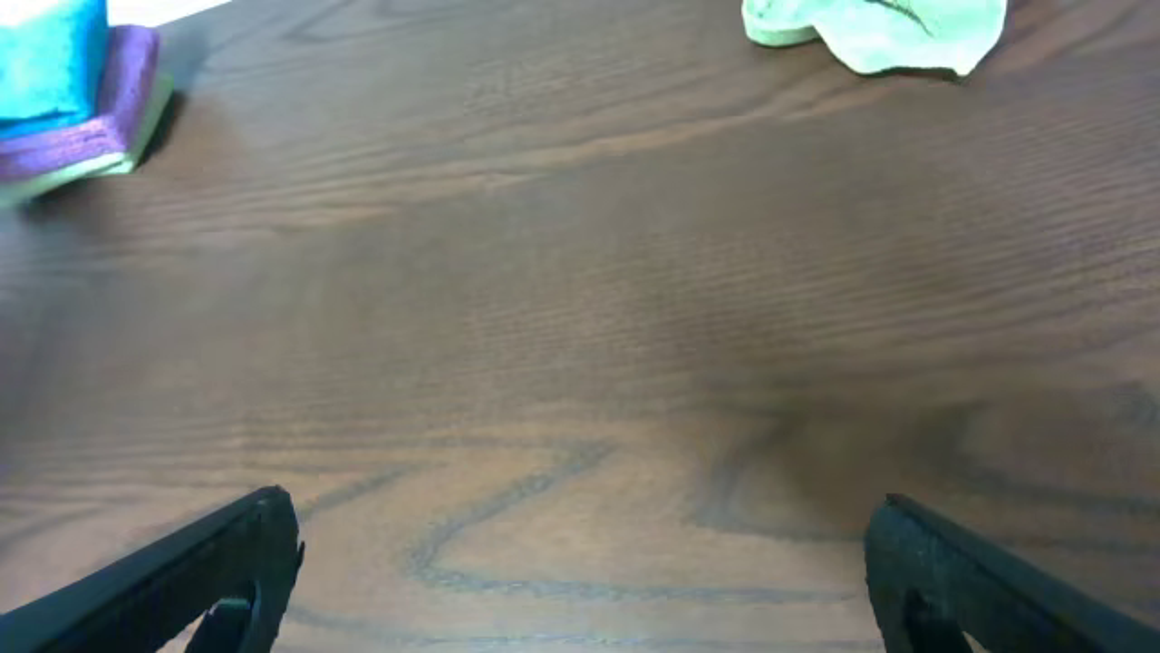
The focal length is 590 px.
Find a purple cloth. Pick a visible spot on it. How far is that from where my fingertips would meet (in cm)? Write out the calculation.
Where the fingertips would meet: at (573, 540), depth ≈ 9.5 cm
Purple cloth: at (38, 153), depth ≈ 48.3 cm
Forward = object depth − fingertip depth = 48.3 − 9.5 = 38.8 cm
Right of the fingertips ≈ -44.4 cm
Down from the fingertips ≈ -17.6 cm
Straight-line distance = √(forward² + right² + down²) = √(38.8² + (-44.4)² + (-17.6)²) = 61.5 cm
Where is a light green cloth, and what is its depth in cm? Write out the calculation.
Position in the image: (883, 35)
Edges: (749, 38), (997, 38)
Size in the image = 997 − 749 = 248 px
Real size ≈ 13.1 cm
Distance = focal length × real size / size in the image = 590 × 13.1 / 248 = 31.2 cm
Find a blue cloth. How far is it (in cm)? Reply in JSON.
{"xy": [55, 29], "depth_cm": 47.0}
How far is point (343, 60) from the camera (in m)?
0.495
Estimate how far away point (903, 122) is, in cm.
31.8
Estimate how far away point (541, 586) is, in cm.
25.7
